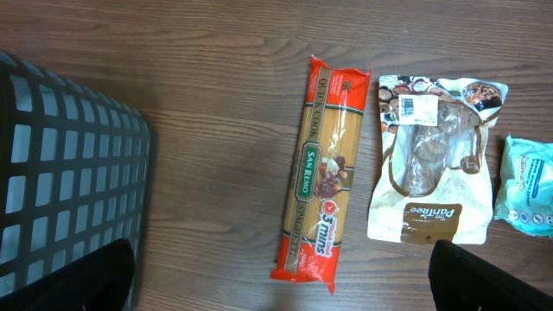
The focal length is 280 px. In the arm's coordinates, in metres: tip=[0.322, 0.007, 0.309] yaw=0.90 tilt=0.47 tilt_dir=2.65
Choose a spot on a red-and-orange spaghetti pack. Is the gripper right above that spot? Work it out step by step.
Red-and-orange spaghetti pack: at (325, 156)
Where the gripper would land: (296, 181)
Offset right in the image: about 0.037 m
Offset up in the image: about 0.035 m
Image right, in the arm's axes = (cos(yaw), sin(yaw)) = (cos(0.90), sin(0.90)) = (0.622, 0.783)
Image up, in the arm's axes = (-sin(yaw), cos(yaw)) = (-0.783, 0.622)
Move = offset right * image right + offset up * image up = 0.037 * (0.622, 0.783) + 0.035 * (-0.783, 0.622) = (-0.004, 0.051) m
Target = tip + move = (0.322, 0.007) + (-0.004, 0.051) = (0.318, 0.058) m
Distance to move = sqrt((-0.004)^2 + 0.051^2) = 0.051 m
Lined up (within 0.02 m)? 0.051 >= 0.02, so no
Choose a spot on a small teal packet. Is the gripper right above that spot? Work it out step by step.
Small teal packet: at (524, 194)
Where the gripper would land: (296, 181)
Offset right in the image: about 0.293 m
Offset up in the image: about -0.010 m
Image right, in the arm's axes = (cos(yaw), sin(yaw)) = (cos(0.90), sin(0.90)) = (0.622, 0.783)
Image up, in the arm's axes = (-sin(yaw), cos(yaw)) = (-0.783, 0.622)
Move = offset right * image right + offset up * image up = 0.293 * (0.622, 0.783) + (-0.010) * (-0.783, 0.622) = (0.190, 0.223) m
Target = tip + move = (0.322, 0.007) + (0.190, 0.223) = (0.512, 0.230) m
Distance to move = sqrt(0.190^2 + 0.223^2) = 0.293 m
Lined up (within 0.02 m)? 0.293 >= 0.02, so no
